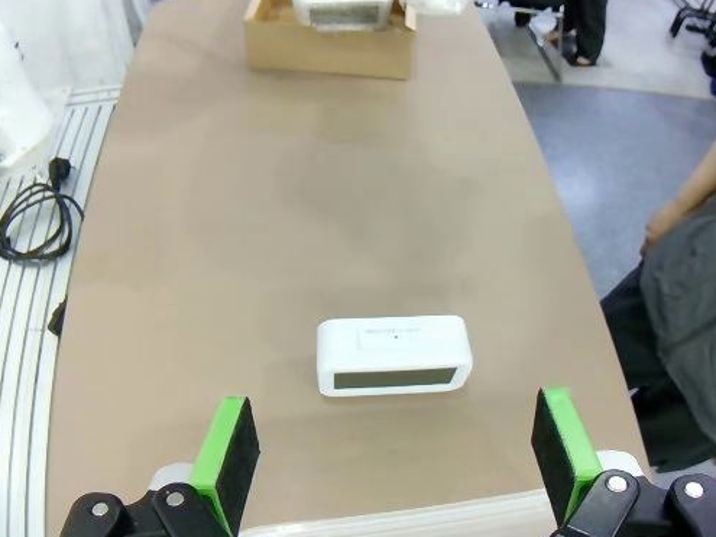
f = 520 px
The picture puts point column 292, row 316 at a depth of 53.6 centimetres.
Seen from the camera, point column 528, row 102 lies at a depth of 217.1 centimetres.
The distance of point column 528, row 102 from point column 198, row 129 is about 186.6 centimetres.
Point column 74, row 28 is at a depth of 161.0 centimetres.
